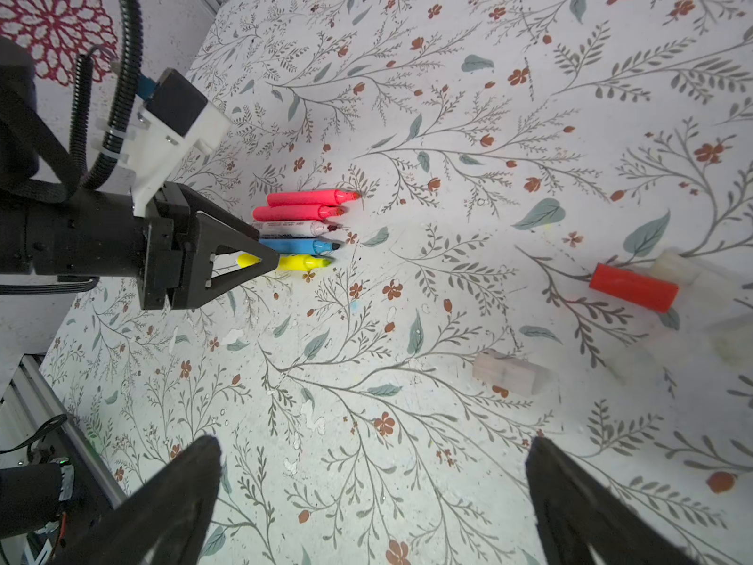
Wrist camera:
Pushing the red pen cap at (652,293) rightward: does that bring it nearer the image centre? no
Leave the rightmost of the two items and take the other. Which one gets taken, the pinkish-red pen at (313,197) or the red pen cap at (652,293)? the pinkish-red pen
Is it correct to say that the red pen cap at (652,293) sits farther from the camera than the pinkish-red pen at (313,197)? no
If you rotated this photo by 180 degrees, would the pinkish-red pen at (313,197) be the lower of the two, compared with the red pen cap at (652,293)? yes
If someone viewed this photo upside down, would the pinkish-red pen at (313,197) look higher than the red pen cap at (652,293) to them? no
